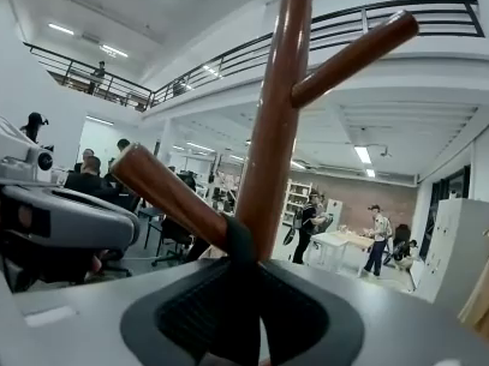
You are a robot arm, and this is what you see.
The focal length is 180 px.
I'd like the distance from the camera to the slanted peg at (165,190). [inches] About 3.4 inches.
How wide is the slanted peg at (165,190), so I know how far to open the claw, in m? The slanted peg at (165,190): about 0.018 meters.
